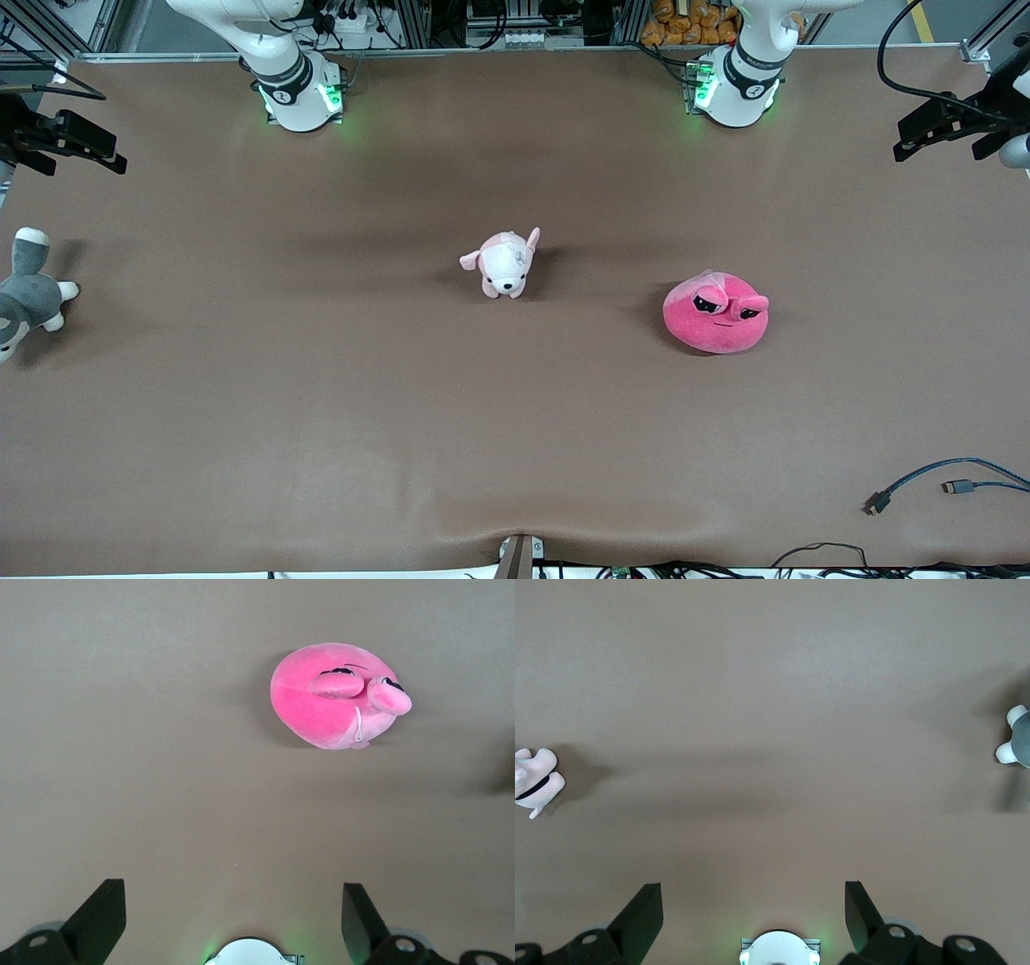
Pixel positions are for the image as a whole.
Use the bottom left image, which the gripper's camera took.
What does the toy at (335, 696) measure across? A rough figure will do. -> The toy at (335, 696): about 156 millimetres.
